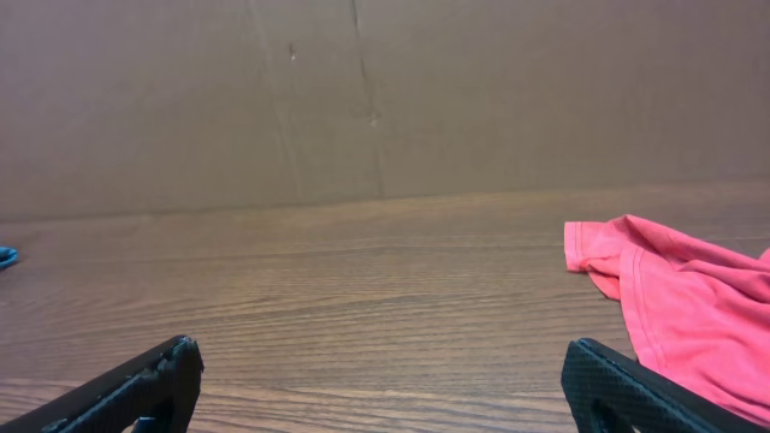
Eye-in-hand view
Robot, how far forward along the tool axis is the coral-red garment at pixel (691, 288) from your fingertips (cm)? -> 21.0 centimeters.
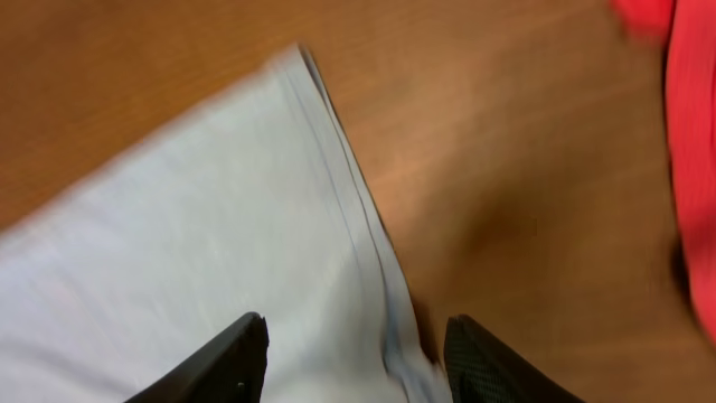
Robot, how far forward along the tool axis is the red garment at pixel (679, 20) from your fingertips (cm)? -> 6.0 centimeters.
